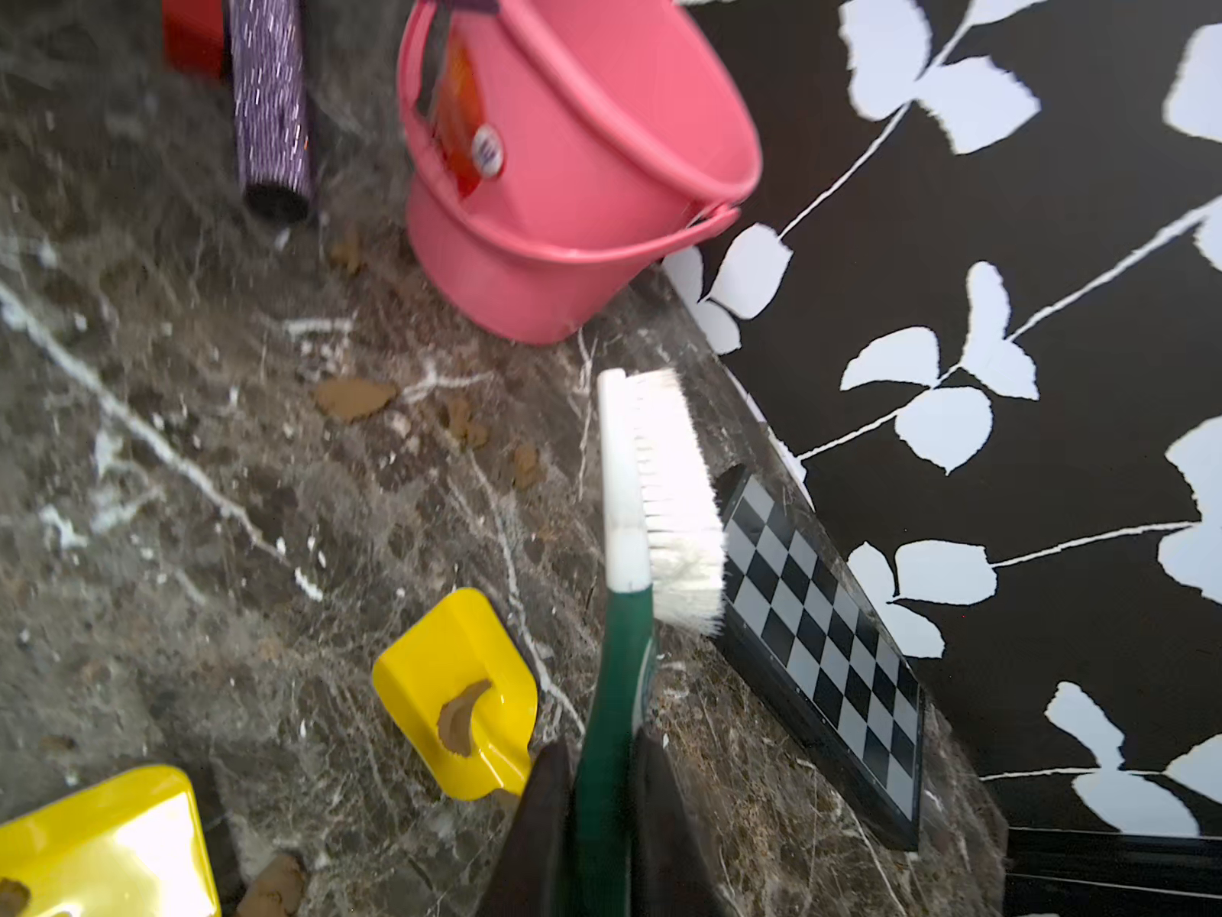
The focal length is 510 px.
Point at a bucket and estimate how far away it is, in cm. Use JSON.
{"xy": [580, 160], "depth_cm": 26.1}
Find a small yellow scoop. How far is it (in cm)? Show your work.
Location: (458, 674)
Endpoints: (412, 746), (526, 665)
Size in the image = √((526 - 412)² + (746 - 665)²) = 140 px
Actual size ≈ 6.7 cm
Distance from the camera = focal length · actual size / size in the image = 510 · 6.7 / 140 = 24.4 cm
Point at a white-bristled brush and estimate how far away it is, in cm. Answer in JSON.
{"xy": [659, 493], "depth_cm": 12.6}
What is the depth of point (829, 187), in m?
0.49
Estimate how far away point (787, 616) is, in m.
0.41
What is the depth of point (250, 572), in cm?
23.9
